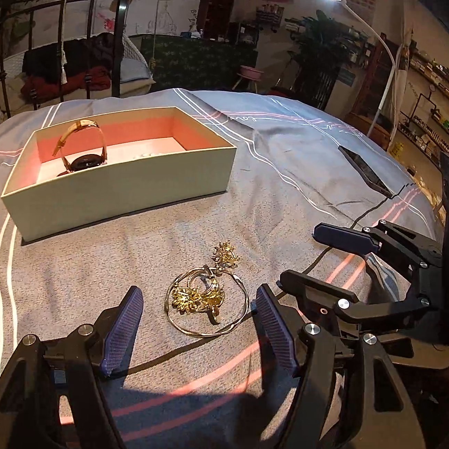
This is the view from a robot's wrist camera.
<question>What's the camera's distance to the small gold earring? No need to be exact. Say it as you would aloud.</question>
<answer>Fifteen centimetres.</answer>
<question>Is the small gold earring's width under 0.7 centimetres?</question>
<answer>No.</answer>
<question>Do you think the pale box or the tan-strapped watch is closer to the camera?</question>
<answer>The pale box.</answer>
